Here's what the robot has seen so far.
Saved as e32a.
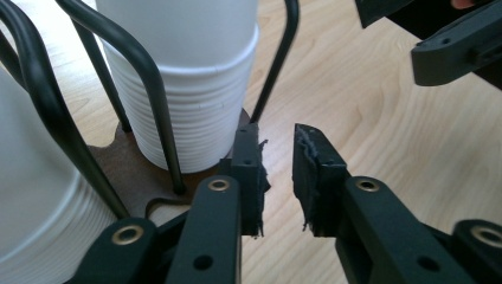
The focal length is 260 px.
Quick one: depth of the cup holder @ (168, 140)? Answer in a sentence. The camera sees the cup holder @ (168, 140) at a depth of 12.1 cm.
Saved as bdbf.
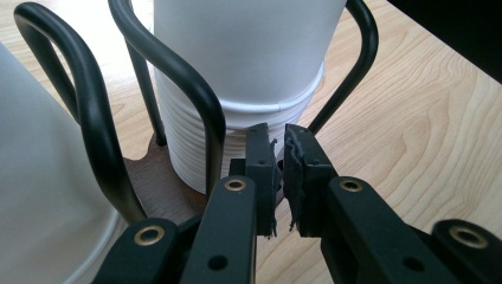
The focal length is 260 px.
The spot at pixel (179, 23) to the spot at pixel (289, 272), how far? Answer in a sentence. The direct distance between the spot at pixel (179, 23) and the spot at pixel (289, 272) works out to 15.8 cm.
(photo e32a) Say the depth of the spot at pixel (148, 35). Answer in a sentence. Measured from the camera, the spot at pixel (148, 35) is 9.8 cm away.
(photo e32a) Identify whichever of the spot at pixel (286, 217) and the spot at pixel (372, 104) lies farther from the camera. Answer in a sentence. Between the spot at pixel (286, 217) and the spot at pixel (372, 104), the more distant from the lens is the spot at pixel (372, 104).
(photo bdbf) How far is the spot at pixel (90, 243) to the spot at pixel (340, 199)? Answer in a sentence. The 3D distance between the spot at pixel (90, 243) and the spot at pixel (340, 199) comes to 8.4 cm.
